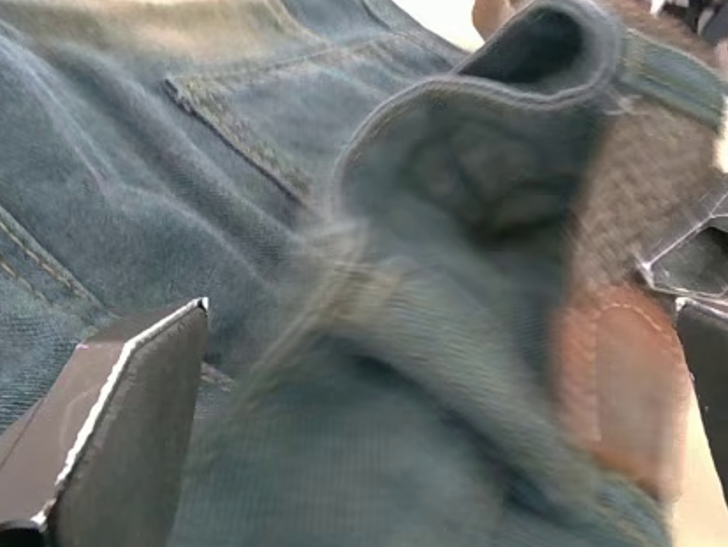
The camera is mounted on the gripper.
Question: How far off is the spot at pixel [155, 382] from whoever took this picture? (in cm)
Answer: About 8.1 cm.

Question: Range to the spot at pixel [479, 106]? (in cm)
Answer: About 15.9 cm.

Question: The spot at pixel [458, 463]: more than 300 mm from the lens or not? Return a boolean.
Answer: False

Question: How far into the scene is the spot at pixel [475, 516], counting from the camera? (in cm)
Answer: About 13.0 cm.

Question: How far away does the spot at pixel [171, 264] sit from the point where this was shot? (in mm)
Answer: About 165 mm.

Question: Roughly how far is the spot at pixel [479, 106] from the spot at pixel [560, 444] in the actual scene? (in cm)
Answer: About 7.7 cm.

